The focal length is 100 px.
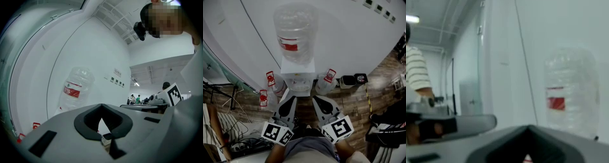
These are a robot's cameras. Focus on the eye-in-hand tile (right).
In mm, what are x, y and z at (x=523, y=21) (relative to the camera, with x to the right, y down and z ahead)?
(143, -577, 857)

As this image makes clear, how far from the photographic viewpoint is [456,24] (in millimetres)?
2554

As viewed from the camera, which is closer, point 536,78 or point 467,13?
point 536,78

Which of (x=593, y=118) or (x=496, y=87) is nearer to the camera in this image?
(x=593, y=118)

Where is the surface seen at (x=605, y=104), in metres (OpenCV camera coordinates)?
(0.517, 0.131, 0.372)

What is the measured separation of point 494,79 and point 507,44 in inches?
16.40

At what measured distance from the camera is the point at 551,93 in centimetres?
41.3

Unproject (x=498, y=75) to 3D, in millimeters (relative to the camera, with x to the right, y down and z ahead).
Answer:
(-84, -60, 969)

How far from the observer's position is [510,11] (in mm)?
1027

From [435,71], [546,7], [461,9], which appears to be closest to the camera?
[546,7]

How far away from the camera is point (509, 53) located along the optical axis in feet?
3.302

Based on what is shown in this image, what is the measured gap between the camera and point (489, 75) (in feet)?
3.014

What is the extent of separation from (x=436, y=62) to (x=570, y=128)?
15.514 feet

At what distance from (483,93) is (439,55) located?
408.1 centimetres

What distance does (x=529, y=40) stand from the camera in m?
0.805

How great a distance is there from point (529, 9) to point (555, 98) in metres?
0.878

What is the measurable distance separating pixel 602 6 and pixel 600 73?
17.09 inches

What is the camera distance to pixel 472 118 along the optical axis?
0.126 m

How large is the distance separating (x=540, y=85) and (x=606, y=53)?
1.591ft

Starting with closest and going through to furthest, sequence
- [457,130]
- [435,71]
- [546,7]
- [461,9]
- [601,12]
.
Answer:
1. [457,130]
2. [601,12]
3. [546,7]
4. [461,9]
5. [435,71]

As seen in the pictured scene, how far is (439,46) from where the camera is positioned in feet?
11.036

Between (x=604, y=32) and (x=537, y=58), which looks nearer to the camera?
(x=604, y=32)

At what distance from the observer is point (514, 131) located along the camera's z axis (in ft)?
0.302
